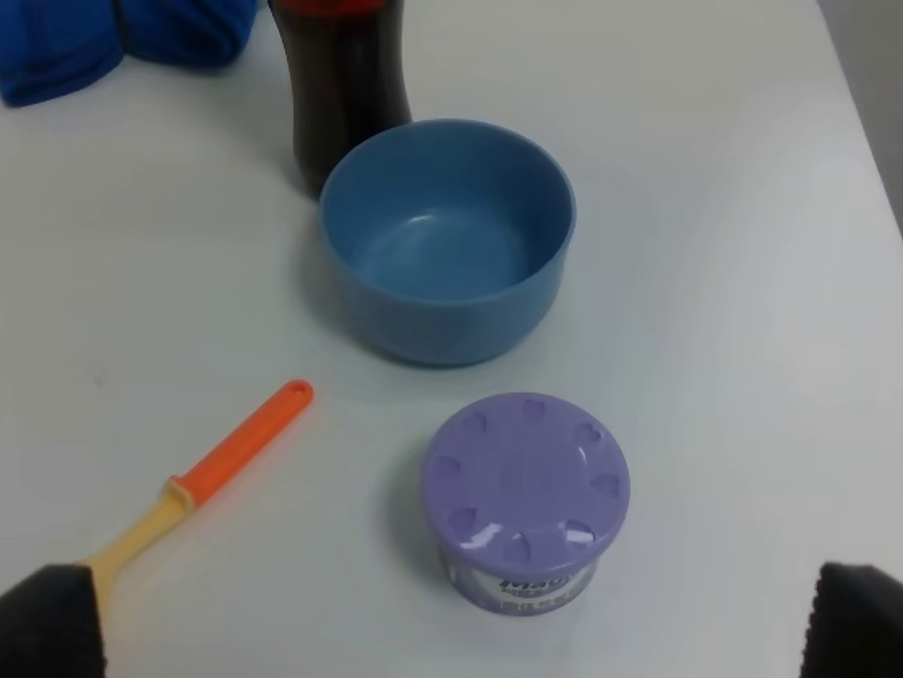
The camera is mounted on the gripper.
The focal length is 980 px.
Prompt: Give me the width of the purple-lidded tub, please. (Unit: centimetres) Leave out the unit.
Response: 7.5

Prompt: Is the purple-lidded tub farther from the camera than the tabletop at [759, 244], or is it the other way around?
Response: tabletop

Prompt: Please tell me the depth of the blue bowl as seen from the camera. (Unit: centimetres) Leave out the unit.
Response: 49.3

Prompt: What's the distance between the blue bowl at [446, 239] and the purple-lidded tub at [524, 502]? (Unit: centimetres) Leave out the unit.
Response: 18.4

